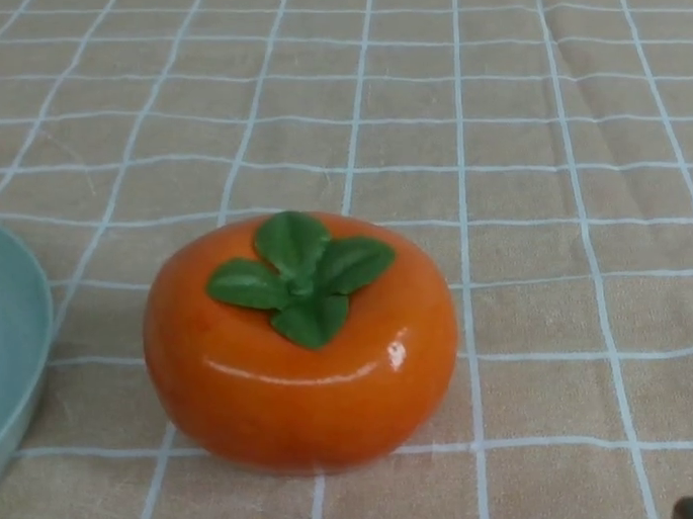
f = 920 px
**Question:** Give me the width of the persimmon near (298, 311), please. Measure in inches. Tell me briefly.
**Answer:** The breadth of the persimmon near (298, 311) is about 3.4 in.

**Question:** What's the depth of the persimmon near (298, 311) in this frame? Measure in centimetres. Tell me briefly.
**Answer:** Measured from the camera, the persimmon near (298, 311) is 24.4 cm away.

